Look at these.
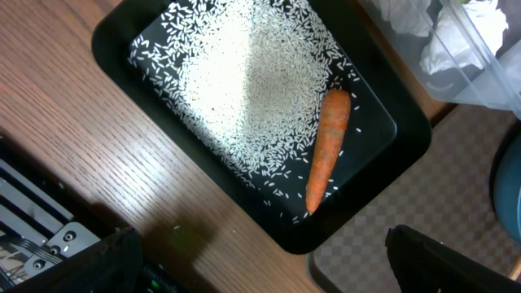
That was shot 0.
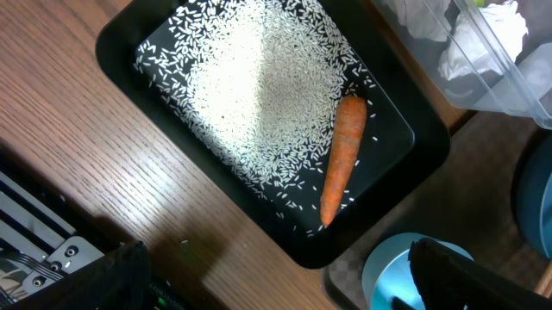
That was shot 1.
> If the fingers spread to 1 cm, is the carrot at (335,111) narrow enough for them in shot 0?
no
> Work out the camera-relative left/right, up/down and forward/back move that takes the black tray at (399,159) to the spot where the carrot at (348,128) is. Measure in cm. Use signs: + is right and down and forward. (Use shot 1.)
(-6.6, -2.9, -4.2)
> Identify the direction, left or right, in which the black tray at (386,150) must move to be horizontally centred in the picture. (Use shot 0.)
left
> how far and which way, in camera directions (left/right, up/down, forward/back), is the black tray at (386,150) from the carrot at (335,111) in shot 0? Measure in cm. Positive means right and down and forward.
(6.8, 3.7, 4.2)
